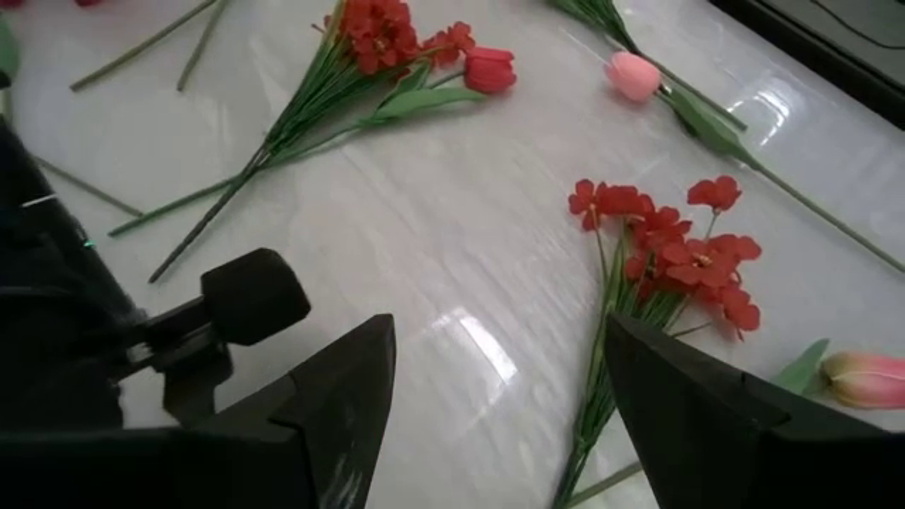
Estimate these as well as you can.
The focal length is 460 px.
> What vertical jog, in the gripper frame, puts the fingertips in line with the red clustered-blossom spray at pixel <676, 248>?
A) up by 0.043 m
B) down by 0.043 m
B
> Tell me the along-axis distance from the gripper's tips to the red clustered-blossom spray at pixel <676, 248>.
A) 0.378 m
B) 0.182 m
B
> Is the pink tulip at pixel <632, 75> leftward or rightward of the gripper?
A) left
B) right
B
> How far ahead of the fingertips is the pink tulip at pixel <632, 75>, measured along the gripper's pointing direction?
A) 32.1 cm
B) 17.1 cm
A
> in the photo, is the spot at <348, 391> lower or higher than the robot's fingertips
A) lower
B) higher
A
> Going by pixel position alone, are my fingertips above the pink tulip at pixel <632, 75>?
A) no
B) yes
A
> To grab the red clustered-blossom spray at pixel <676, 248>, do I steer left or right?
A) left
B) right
B
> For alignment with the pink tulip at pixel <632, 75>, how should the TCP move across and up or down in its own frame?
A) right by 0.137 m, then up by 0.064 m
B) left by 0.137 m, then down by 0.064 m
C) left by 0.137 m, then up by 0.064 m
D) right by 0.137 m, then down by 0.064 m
A
